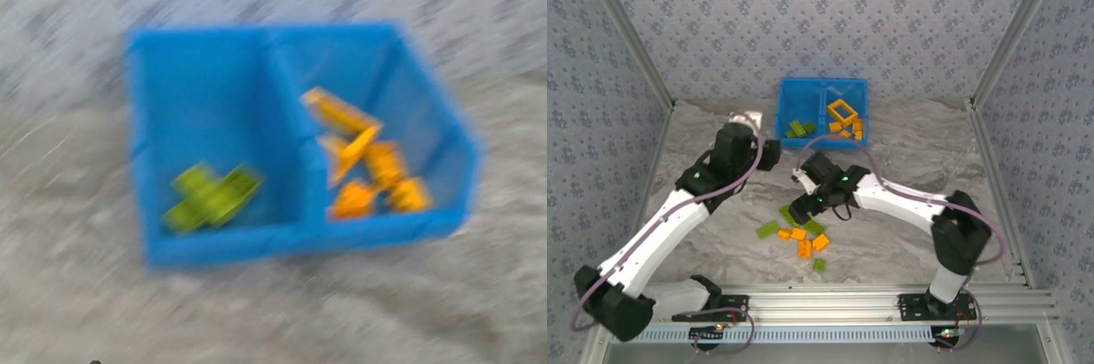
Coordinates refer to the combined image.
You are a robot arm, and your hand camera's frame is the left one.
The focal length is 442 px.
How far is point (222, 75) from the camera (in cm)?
50.4
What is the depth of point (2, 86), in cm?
51.1
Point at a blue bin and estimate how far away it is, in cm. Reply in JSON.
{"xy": [214, 250], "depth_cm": 38.8}
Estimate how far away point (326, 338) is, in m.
0.40
